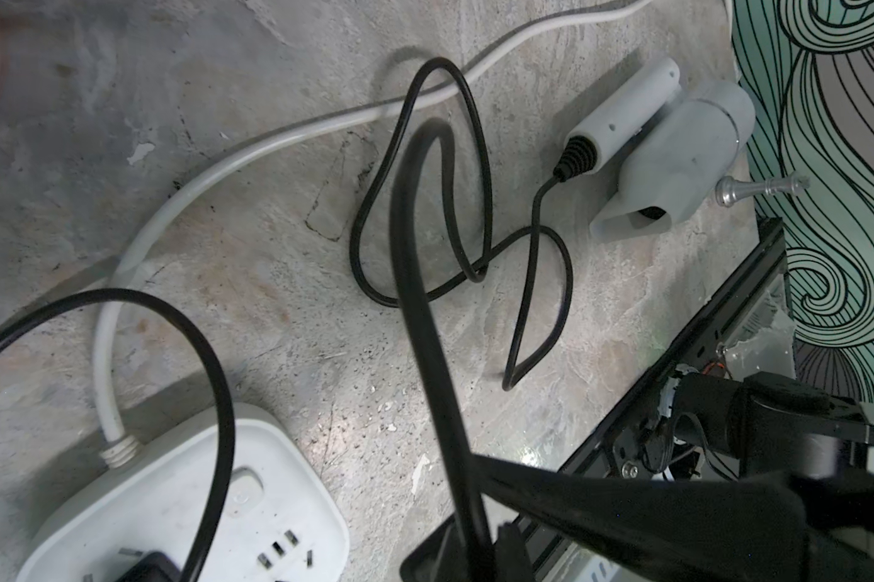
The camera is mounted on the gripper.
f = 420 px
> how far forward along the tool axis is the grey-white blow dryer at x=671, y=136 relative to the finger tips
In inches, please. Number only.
10.5
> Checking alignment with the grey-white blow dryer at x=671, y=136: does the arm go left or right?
right
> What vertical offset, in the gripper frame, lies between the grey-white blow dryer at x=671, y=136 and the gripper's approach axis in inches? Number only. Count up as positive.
+1.9
